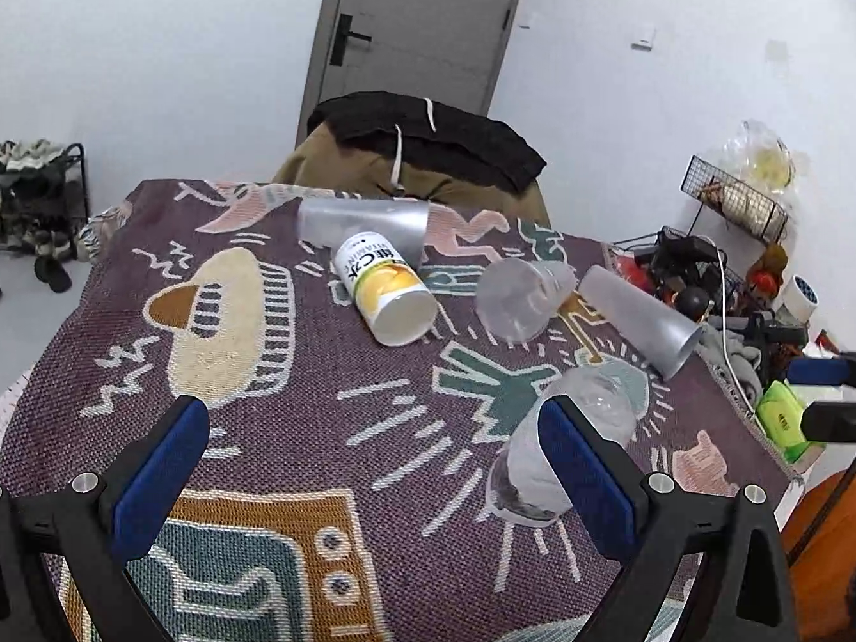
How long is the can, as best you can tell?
About 119 mm.
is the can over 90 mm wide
No.
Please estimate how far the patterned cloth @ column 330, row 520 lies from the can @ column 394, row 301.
About 179 mm.
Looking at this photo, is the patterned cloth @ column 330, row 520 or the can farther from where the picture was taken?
The can.
